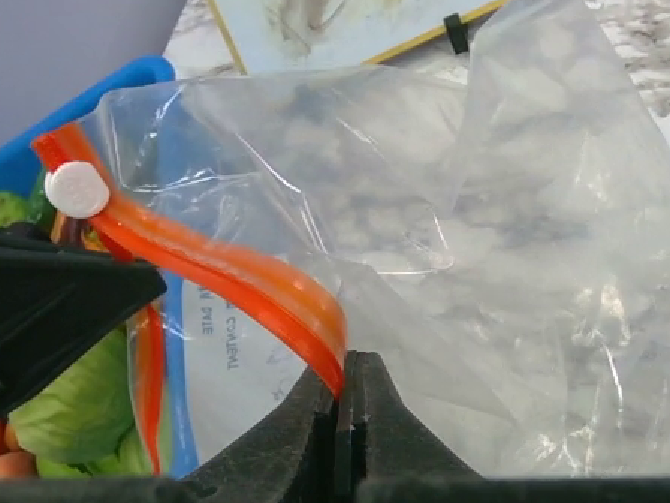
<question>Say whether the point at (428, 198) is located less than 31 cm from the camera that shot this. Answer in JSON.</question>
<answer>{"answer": false}</answer>
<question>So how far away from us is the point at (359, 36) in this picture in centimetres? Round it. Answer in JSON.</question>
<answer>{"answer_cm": 57}</answer>
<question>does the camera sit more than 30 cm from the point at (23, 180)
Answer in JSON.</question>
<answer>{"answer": true}</answer>
